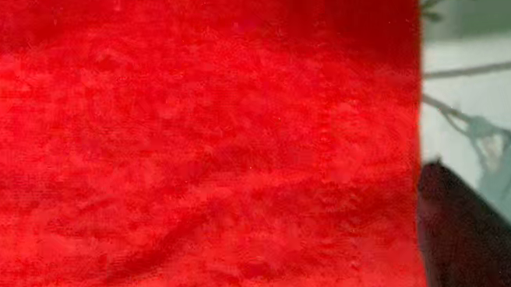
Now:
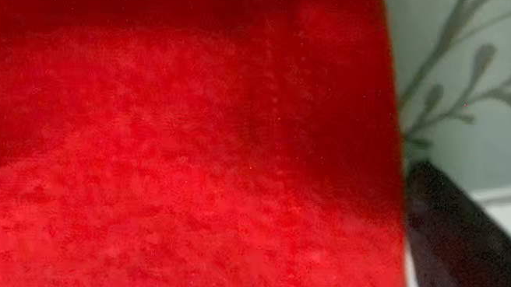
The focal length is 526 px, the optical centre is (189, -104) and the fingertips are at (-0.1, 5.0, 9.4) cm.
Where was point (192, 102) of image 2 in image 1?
out of view
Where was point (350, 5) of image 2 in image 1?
out of view
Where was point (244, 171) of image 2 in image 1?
[287, 34]
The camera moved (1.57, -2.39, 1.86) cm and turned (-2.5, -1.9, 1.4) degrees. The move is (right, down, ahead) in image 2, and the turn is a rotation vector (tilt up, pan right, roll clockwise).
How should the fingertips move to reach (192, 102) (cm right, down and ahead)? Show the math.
Match in image 1: out of view, so can't triangulate
Depth by eye ≈ 9.6 cm
Right of the camera ≈ 0.1 cm
Down from the camera ≈ 3.5 cm
From the fingertips = (right, down, depth) - fingertips = (0.1, 3.5, 9.6) - (-0.1, 5.0, 9.4) = (0.2, -1.5, 0.2) cm
Would the fingertips close on that exact spot? maybe
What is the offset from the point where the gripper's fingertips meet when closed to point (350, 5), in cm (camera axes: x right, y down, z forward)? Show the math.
Match in image 1: out of view, so can't triangulate
Depth by eye ≈ 9.1 cm
Right of the camera = (x - centre x) × depth / focal length = (350 - 189) × 9.1 / 526 = 2.8 cm
Down from the camera = (y - centre y) × depth / focal length = (5 - (-104)) × 9.1 / 526 = 1.9 cm
From the fingertips = (right, down, depth) - fingertips = (2.8, 1.9, 9.1) - (-0.1, 5.0, 9.4) = (2.9, -3.1, -0.3) cm
Would the fingertips close on that exact spot? no
